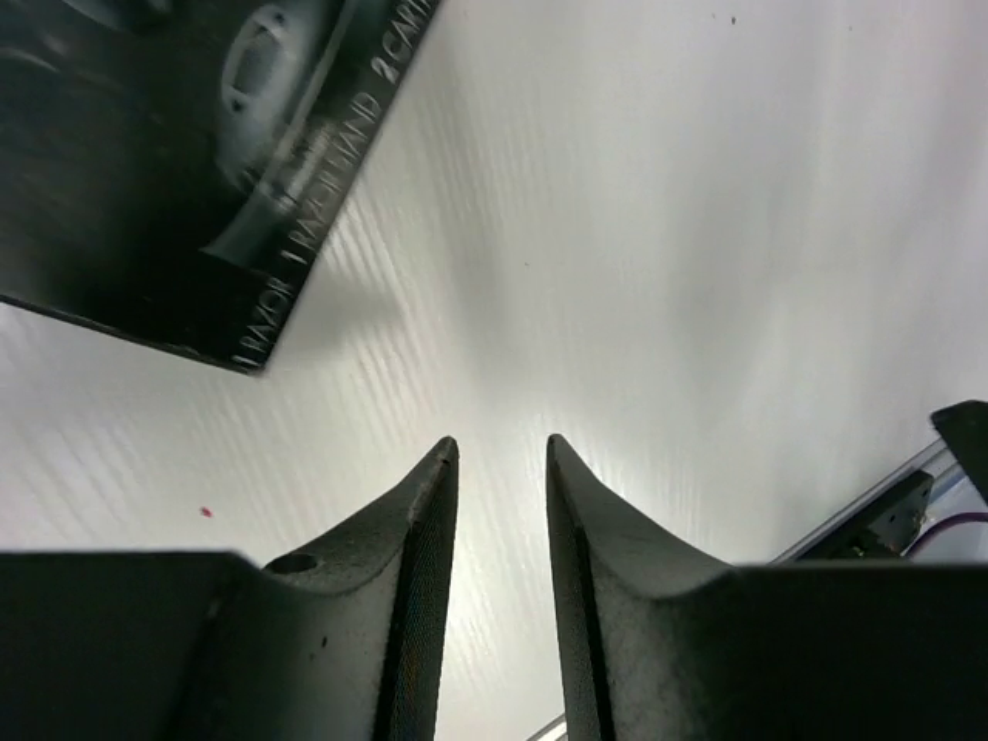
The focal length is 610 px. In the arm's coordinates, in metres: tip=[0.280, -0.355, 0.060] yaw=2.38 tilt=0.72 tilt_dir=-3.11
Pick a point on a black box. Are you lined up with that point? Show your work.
Black box: pixel (187, 139)
Where the gripper would land if it went straight down: (413, 380)
Gap right in the picture ≈ -0.051 m
Gap up in the picture ≈ 0.071 m
Picture right, in the arm's axes = (cos(yaw), sin(yaw)) = (cos(2.38), sin(2.38)) = (-0.724, 0.690)
Picture up, in the arm's axes = (-sin(yaw), cos(yaw)) = (-0.690, -0.724)
Move = gap right · picture right + gap up · picture up = -0.051 · (-0.724, 0.690) + 0.071 · (-0.690, -0.724) = (-0.012, -0.087) m
New position = tip + move = (0.280, -0.355) + (-0.012, -0.087) = (0.268, -0.442) m
Length of the move = √((-0.012)² + (-0.087)²) = 0.088 m
Lined up (within 0.02 m)? 0.088 ≥ 0.02, so no
